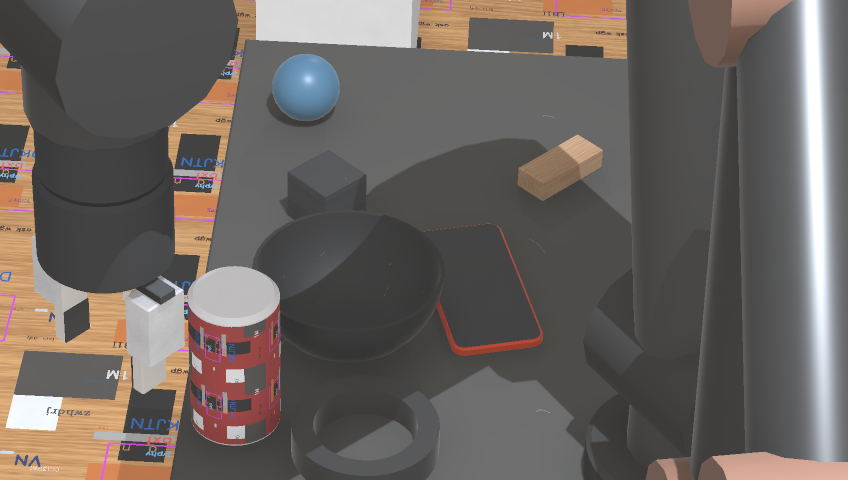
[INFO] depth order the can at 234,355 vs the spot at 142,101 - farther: can at 234,355
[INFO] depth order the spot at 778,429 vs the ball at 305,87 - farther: ball at 305,87
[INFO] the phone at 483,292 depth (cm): 214
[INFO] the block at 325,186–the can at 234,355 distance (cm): 27
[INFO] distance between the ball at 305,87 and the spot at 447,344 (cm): 30
